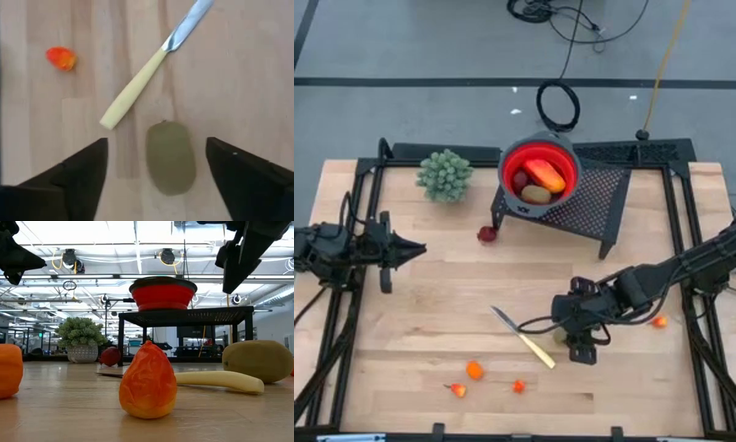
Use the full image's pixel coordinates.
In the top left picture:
closest to claw, the knife located at [149, 70] or the brown kiwi-like fruit located at [170, 156] ... The brown kiwi-like fruit
